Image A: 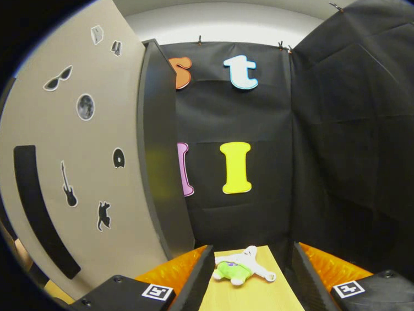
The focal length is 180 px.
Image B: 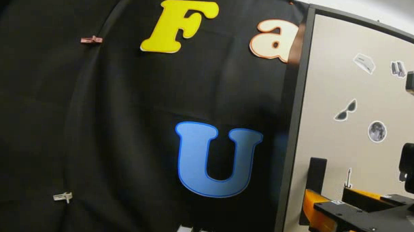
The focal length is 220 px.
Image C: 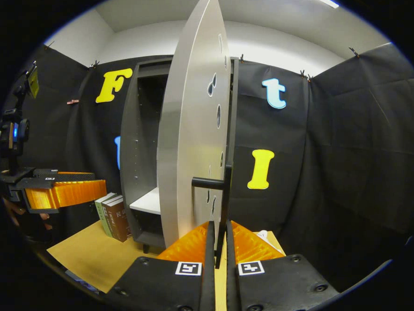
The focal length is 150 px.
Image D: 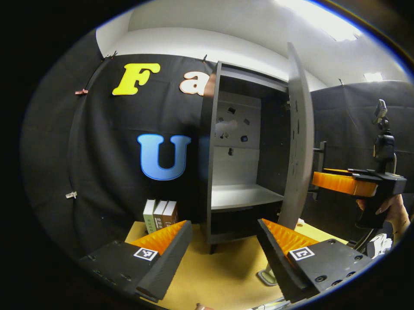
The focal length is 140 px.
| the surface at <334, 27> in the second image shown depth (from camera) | 14.4 inches. |
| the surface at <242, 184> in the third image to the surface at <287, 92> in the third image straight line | 33.3 inches. |
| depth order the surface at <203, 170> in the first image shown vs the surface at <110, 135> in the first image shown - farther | The surface at <203, 170> in the first image shown. |
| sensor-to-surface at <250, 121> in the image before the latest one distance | 36.2 inches. |
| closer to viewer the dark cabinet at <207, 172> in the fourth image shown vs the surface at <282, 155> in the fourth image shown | The dark cabinet at <207, 172> in the fourth image shown. |
